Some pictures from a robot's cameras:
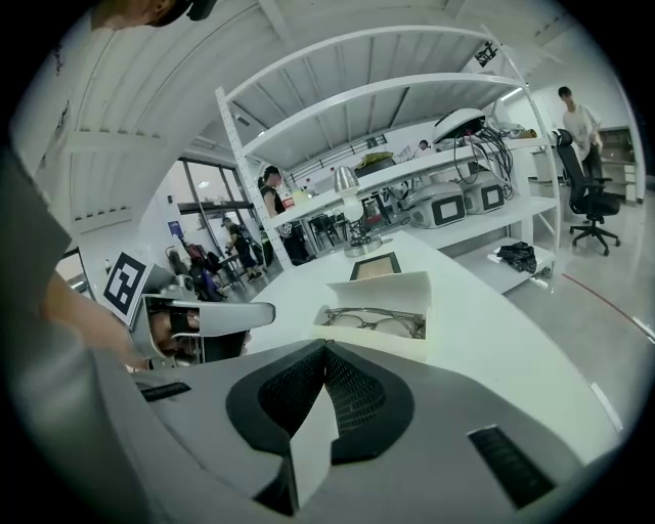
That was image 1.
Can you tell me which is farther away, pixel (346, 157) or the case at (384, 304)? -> pixel (346, 157)
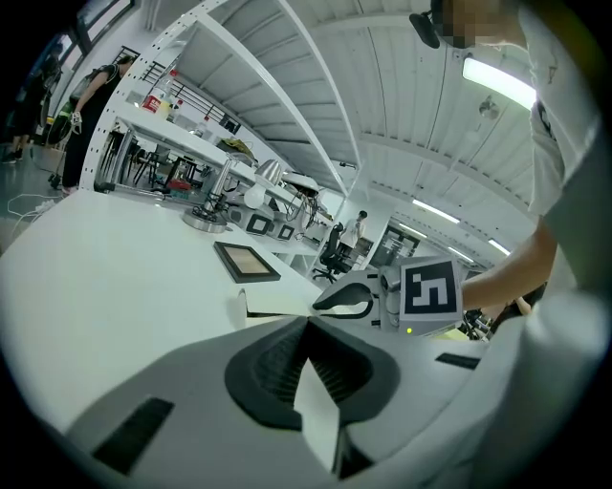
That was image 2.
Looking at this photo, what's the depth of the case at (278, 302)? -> 0.21 meters
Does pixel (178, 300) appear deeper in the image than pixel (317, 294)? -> no
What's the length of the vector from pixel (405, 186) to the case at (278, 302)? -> 4.26 meters
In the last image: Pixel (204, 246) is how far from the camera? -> 0.30 meters
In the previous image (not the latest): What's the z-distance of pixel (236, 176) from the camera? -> 5.11 meters
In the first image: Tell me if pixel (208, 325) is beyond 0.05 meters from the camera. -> yes
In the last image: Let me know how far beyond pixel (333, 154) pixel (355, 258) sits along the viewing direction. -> 2.86 meters
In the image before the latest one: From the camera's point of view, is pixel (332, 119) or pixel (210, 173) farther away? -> pixel (210, 173)
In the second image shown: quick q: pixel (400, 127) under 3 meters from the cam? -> yes
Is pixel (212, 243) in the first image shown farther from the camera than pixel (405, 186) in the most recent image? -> yes
